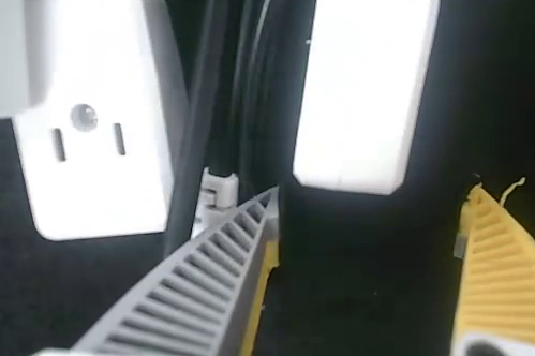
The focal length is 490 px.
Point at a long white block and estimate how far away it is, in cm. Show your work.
Location: (370, 45)
Endpoints: (313, 28), (431, 46)
Size in the image = sqrt((431 - 313)^2 + (46 - 28)^2) = 119 px
Physical size: about 2.0 cm
Depth = focal length * physical size / size in the image = 490 * 2.0 / 119 = 8.2 cm
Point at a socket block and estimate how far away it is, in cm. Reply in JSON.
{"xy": [95, 119], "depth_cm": 9.4}
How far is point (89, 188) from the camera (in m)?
0.096
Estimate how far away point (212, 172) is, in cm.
11.6
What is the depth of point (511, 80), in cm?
11.6
